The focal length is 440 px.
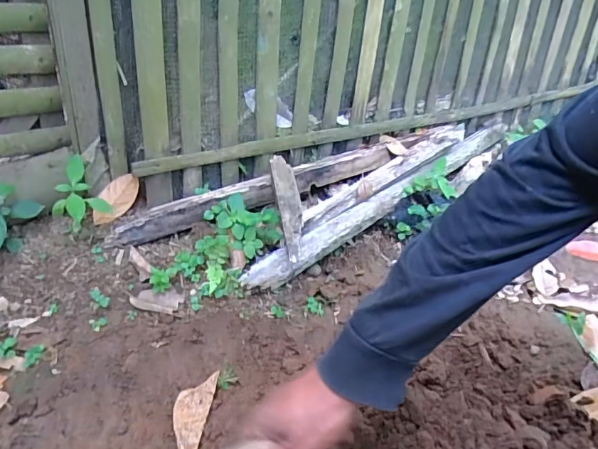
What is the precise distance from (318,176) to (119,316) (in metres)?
0.447

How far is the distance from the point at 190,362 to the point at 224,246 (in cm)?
18.0

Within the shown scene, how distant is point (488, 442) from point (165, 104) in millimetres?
687

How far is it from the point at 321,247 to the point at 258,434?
0.391 metres

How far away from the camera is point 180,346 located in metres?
0.620

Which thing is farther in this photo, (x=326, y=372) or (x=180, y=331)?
(x=180, y=331)

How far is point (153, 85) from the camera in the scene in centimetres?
74.2

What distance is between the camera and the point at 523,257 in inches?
14.23

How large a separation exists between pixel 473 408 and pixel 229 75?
66.2 centimetres

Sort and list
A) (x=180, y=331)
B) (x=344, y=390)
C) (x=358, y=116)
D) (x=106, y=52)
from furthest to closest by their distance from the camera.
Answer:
(x=358, y=116) → (x=106, y=52) → (x=180, y=331) → (x=344, y=390)

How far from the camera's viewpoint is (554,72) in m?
1.303

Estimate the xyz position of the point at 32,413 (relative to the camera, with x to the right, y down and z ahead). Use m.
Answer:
(-0.308, 0.217, 0.512)

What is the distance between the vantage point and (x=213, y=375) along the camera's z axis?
0.605 metres

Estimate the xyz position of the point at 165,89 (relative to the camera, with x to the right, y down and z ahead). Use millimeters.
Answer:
(-232, -234, 751)

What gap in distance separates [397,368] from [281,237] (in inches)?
16.34

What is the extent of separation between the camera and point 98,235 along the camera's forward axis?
747 millimetres

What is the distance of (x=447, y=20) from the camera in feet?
3.406

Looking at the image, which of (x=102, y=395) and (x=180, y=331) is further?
(x=180, y=331)

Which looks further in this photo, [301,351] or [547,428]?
[301,351]

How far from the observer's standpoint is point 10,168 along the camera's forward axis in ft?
2.376

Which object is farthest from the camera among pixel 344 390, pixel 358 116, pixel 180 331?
pixel 358 116

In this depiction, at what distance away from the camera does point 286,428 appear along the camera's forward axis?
400 mm

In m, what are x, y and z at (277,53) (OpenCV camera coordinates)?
(-0.041, -0.326, 0.832)
